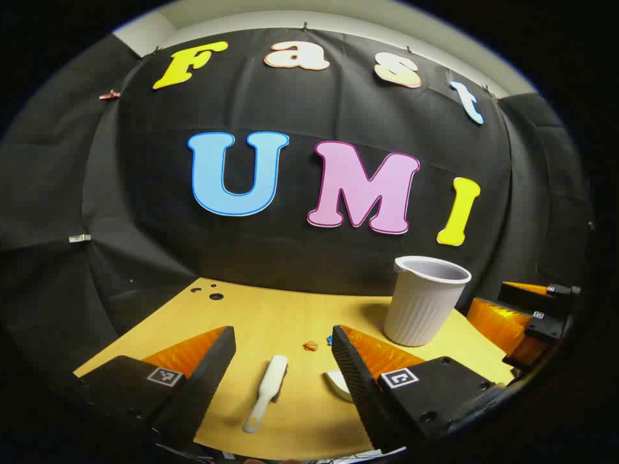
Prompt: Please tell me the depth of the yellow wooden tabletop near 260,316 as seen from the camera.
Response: around 59.5 cm

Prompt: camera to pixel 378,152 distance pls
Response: around 63.2 cm

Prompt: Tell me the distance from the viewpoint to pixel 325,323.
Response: around 60.9 cm

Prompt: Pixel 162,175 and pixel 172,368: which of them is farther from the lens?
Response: pixel 162,175

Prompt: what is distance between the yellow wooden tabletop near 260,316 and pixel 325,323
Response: around 21.4 cm

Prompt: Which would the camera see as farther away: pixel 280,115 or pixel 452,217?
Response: pixel 452,217

